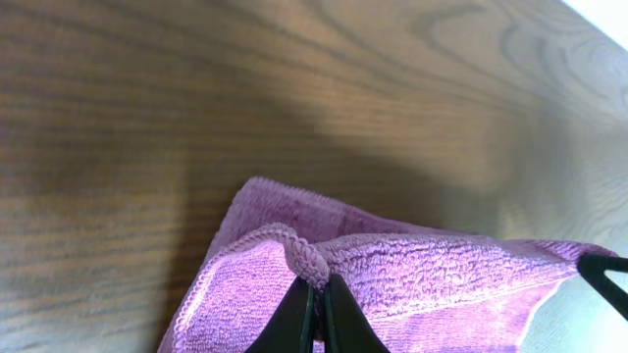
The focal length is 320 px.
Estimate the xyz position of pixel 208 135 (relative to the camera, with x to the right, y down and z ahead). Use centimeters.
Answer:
(-5.1, -2.0, 15.0)

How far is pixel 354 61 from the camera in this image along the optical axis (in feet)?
0.672

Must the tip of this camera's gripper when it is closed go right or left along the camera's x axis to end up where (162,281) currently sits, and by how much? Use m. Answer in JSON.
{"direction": "left", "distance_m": 0.067}

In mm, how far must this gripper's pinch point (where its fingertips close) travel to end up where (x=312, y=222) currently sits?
81

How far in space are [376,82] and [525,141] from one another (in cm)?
24.5

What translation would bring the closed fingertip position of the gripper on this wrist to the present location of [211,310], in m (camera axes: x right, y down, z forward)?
(-0.045, 0.025, 0.043)

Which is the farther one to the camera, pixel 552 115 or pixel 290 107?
pixel 552 115

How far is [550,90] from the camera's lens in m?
0.406

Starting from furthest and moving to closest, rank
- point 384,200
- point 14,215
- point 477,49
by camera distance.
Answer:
point 477,49 → point 384,200 → point 14,215

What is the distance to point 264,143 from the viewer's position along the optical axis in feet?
0.551

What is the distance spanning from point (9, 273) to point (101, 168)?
4.6 cm

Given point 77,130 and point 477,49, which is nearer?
point 77,130

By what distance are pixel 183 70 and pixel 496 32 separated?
0.313m

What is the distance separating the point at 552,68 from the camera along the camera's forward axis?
1.347ft

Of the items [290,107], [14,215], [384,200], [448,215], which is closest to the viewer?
[14,215]

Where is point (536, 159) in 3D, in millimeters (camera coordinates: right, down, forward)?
(262, -21, 377)

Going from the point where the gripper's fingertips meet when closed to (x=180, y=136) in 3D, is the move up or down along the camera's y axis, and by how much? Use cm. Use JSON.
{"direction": "up", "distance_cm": 5.2}

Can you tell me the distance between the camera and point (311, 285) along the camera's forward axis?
87 mm

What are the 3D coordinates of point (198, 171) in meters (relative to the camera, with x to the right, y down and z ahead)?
(-0.055, -0.003, 0.148)

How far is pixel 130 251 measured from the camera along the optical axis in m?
0.131

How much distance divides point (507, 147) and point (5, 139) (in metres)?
0.382

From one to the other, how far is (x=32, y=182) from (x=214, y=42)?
93 mm

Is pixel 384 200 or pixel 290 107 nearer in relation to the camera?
pixel 290 107

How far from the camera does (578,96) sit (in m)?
0.470

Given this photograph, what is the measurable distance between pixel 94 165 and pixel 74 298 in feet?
0.169

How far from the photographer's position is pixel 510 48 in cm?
33.8

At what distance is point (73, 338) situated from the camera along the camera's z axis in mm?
120
